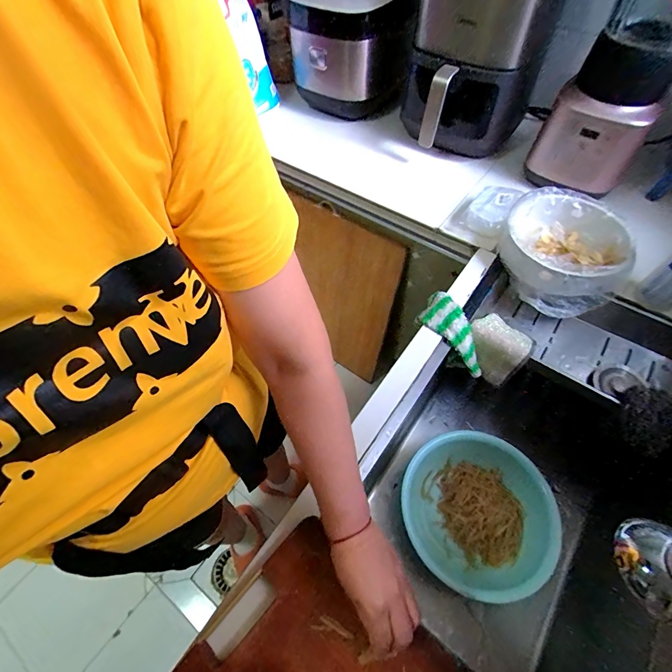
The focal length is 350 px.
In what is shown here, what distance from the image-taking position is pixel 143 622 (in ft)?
3.291

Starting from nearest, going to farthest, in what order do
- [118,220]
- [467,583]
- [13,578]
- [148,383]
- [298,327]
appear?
1. [118,220]
2. [148,383]
3. [298,327]
4. [467,583]
5. [13,578]

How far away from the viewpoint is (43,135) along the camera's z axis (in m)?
0.132

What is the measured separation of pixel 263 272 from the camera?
0.802 feet

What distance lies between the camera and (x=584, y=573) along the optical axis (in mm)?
630

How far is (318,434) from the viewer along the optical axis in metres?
0.331

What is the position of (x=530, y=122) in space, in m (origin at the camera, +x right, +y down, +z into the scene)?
(0.476, -0.524, 0.869)

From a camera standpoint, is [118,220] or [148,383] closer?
[118,220]

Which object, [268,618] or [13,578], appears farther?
[13,578]

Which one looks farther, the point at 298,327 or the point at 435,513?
the point at 435,513

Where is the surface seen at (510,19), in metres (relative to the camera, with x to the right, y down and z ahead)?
(0.322, -0.584, 0.656)

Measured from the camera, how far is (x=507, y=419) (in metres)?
0.696

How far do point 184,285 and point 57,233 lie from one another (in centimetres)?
5.9

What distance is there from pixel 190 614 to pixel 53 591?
0.386 m

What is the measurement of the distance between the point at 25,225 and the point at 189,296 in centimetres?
7.6

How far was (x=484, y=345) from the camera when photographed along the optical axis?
1.957 ft

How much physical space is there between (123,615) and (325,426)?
1145mm

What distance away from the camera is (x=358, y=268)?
1.004 m

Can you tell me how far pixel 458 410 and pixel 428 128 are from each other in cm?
62.7

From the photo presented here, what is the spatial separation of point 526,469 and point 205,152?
2.159 feet

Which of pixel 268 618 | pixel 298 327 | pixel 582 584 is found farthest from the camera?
pixel 582 584

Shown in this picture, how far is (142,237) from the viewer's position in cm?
16.7

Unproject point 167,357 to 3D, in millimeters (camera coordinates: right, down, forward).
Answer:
(-102, 13, 214)
